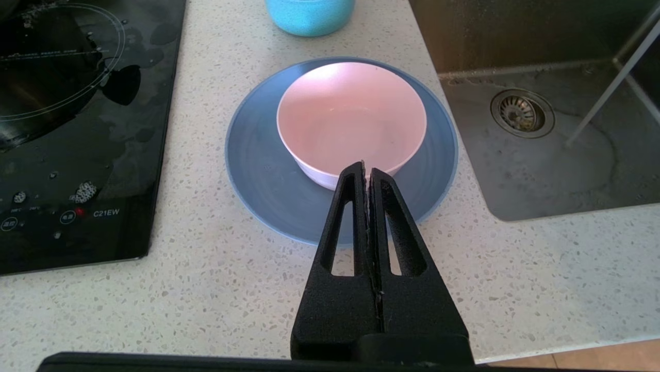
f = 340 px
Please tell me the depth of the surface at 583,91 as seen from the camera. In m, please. 0.617
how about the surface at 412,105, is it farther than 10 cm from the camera yes
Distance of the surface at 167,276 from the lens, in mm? 242
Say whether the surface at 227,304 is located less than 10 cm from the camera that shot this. no
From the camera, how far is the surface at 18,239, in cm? 24.4
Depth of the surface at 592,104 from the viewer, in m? 0.602
